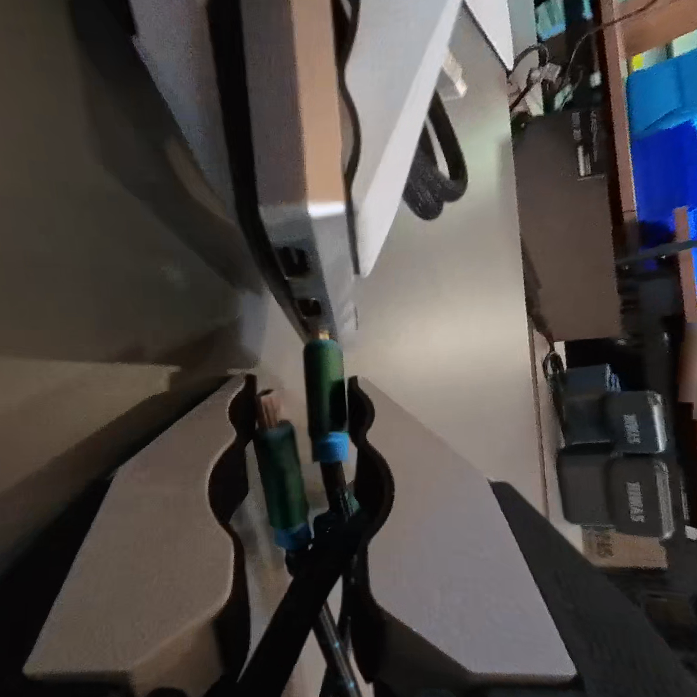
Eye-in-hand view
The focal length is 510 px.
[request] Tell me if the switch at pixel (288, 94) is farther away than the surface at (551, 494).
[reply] No
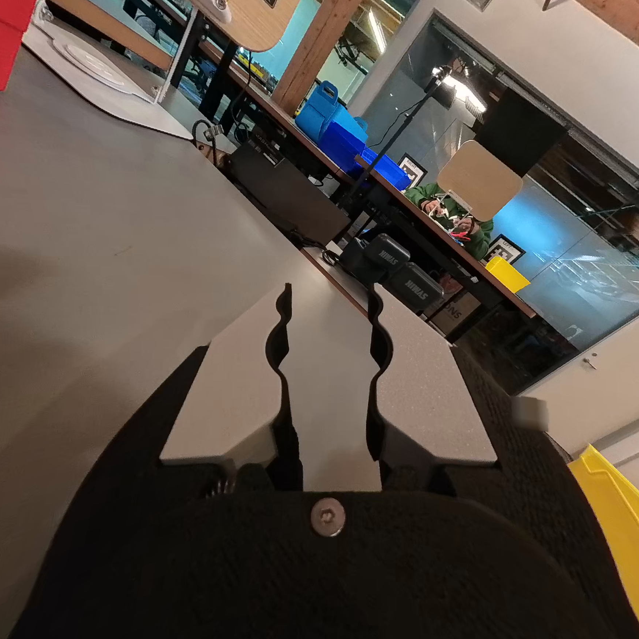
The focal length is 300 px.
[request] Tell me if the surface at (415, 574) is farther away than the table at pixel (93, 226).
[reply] No
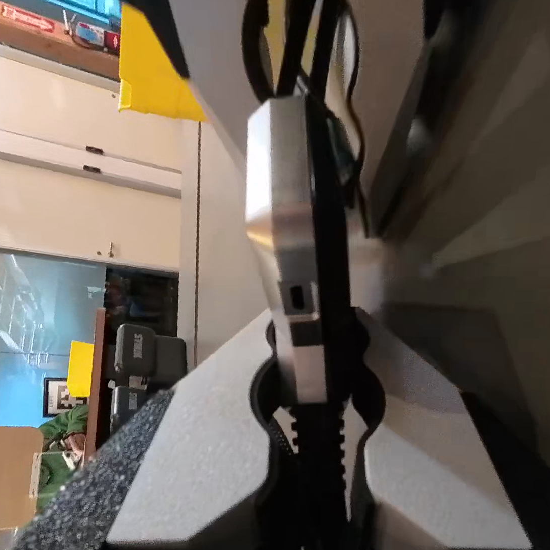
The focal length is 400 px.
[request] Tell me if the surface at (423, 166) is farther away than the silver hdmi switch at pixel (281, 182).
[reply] Yes
